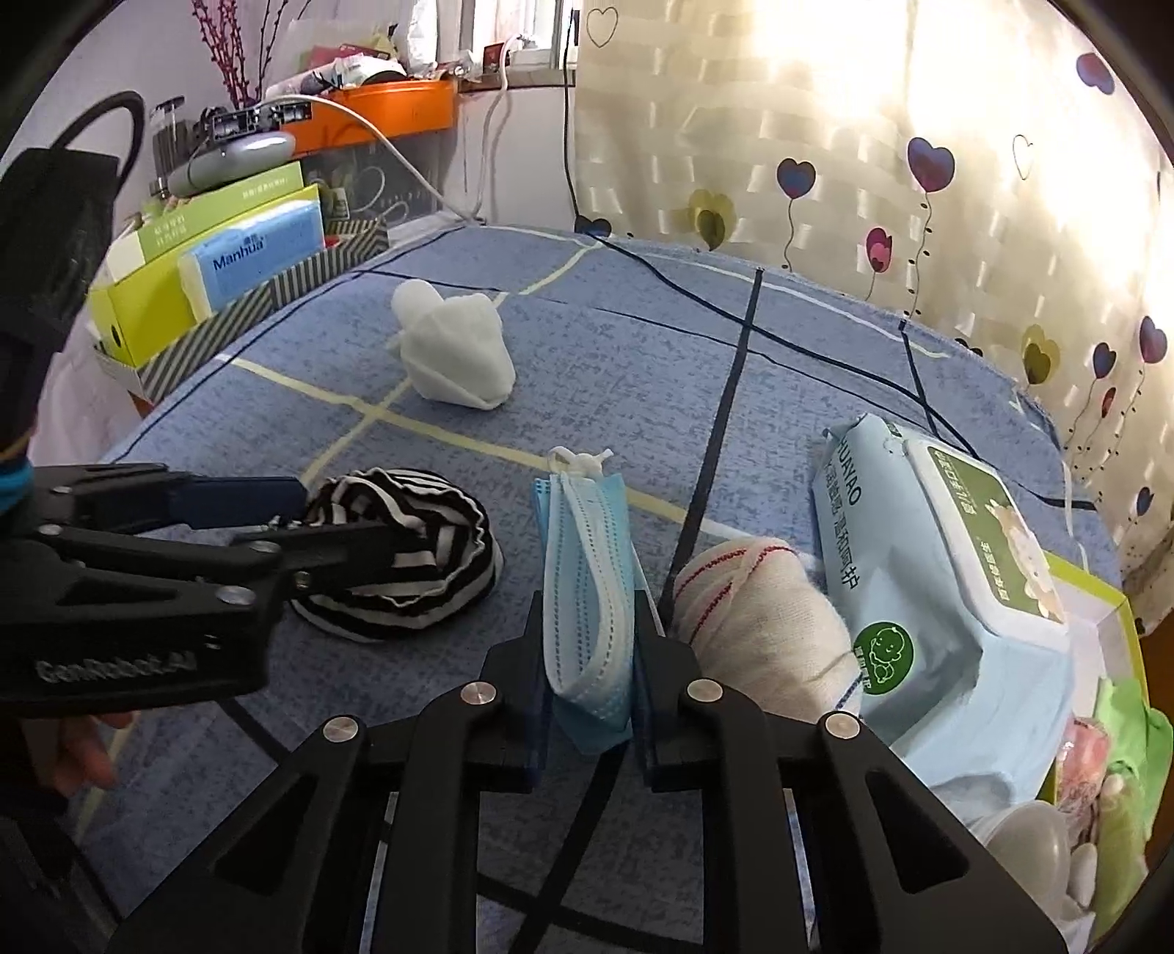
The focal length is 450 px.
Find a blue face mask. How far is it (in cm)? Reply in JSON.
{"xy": [588, 601], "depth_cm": 9.6}
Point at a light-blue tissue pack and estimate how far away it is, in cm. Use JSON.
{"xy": [939, 581], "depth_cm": 9.9}
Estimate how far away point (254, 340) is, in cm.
26.3
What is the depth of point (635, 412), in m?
0.23
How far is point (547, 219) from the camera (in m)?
0.53
